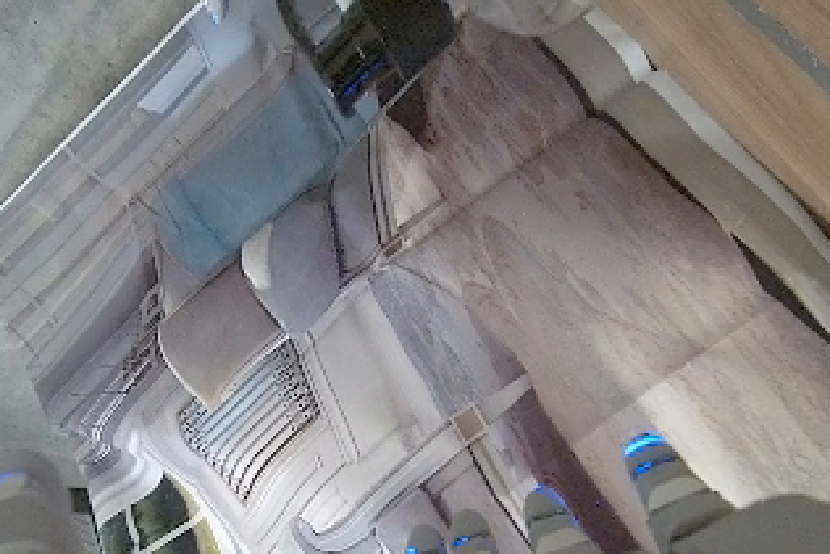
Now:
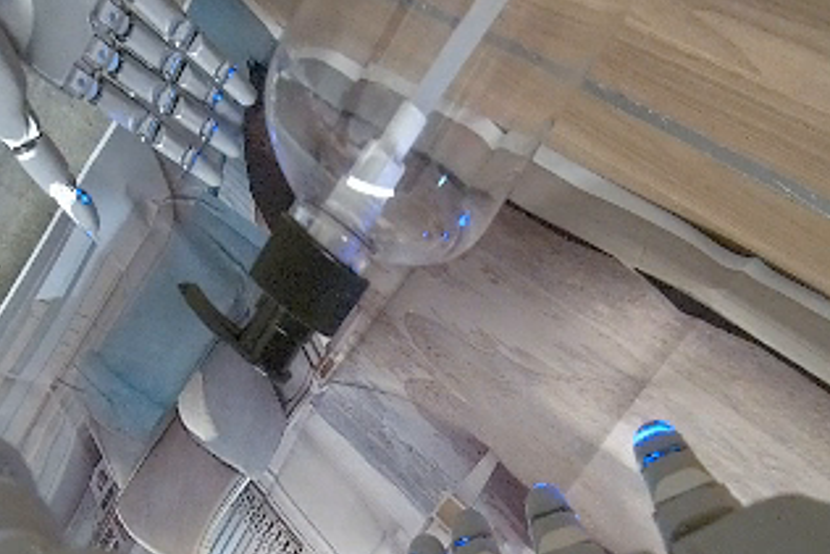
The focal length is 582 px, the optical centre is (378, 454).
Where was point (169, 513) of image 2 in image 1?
[205, 348]
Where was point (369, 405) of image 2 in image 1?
[422, 296]
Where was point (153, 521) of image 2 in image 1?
[188, 352]
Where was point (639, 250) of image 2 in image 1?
[742, 218]
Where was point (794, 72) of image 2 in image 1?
out of view
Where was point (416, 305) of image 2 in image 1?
[499, 211]
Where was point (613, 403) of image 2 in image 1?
[662, 361]
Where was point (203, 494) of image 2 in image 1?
[241, 340]
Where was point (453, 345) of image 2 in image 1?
[523, 260]
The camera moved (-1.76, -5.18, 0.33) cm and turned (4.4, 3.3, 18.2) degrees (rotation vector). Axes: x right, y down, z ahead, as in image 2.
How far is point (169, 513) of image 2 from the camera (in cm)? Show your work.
Match in image 1: (205, 348)
Lens distortion: small, but non-square pixels can throw off triangulation
Estimated depth ≈ 69.4 cm
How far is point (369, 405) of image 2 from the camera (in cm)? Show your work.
Match in image 1: (422, 296)
Lens distortion: small, but non-square pixels can throw off triangulation
Estimated depth ≈ 54.2 cm
